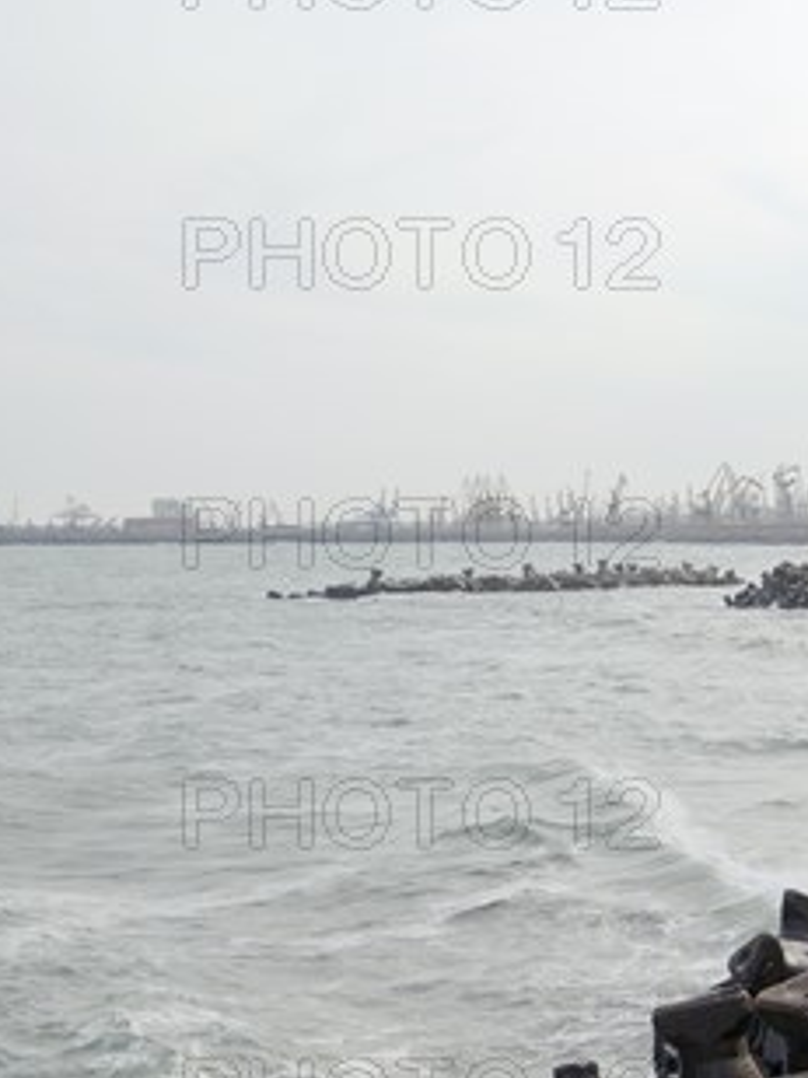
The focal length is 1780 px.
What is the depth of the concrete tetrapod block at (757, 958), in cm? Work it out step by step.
Opposite edges: (726, 965), (788, 965)
Actual span ≈ 27.6 cm
Span in pixels = 788 − 726 = 62 px
Distance from the camera = focal length × actual span / span in pixels = 1780 × 27.6 / 62 = 792.4 cm
